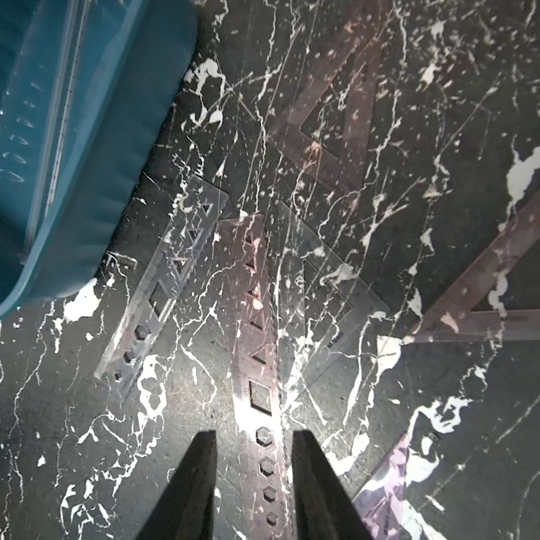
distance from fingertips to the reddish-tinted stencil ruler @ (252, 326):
105 mm
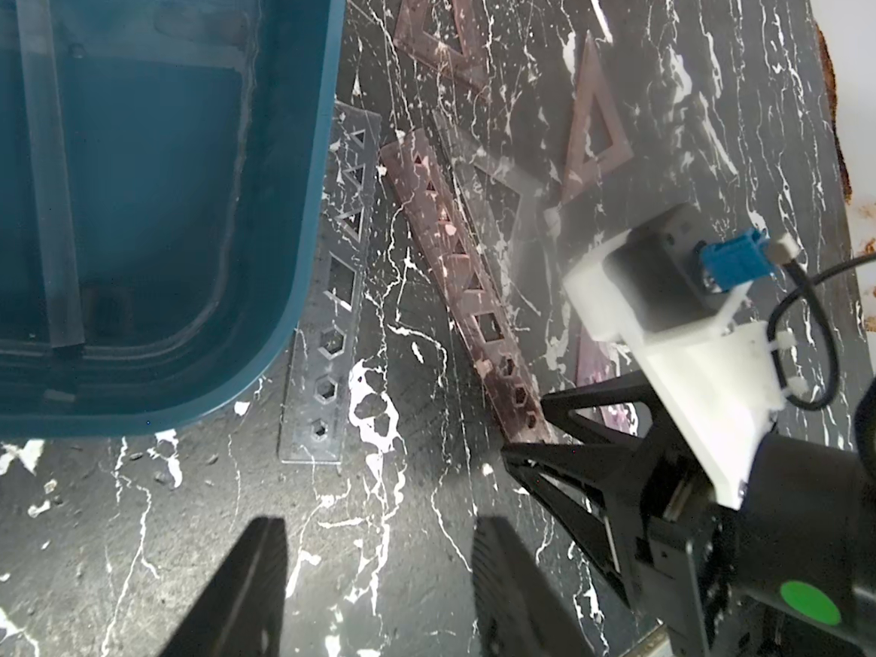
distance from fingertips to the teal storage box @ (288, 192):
118 mm
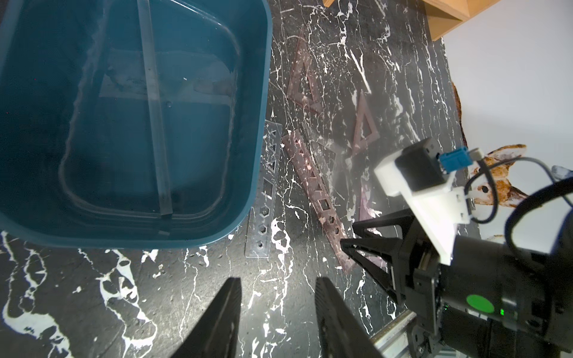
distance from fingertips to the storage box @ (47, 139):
207 mm
